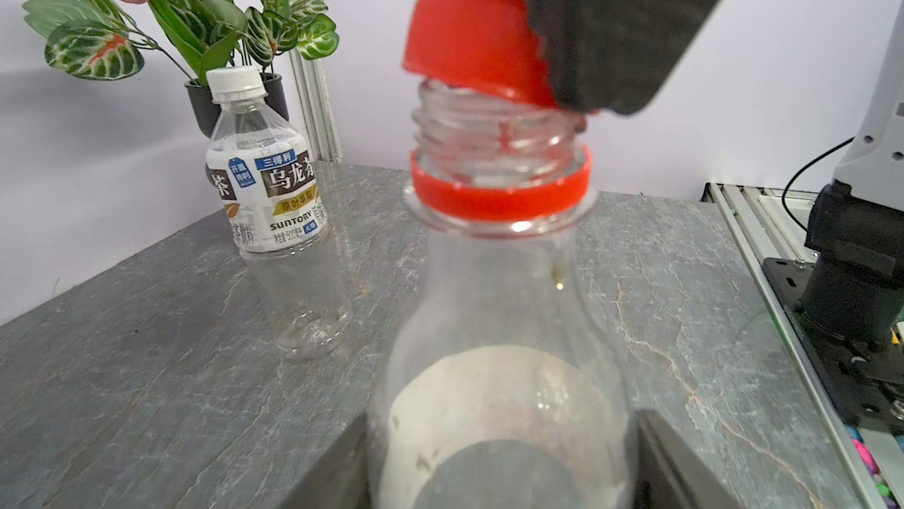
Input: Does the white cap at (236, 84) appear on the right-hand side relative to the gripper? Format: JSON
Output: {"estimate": false}
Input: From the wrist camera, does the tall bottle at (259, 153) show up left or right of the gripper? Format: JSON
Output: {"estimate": "left"}
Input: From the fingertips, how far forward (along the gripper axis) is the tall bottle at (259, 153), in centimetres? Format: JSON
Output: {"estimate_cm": 17.8}
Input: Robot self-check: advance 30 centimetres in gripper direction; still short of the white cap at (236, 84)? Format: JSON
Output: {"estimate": false}
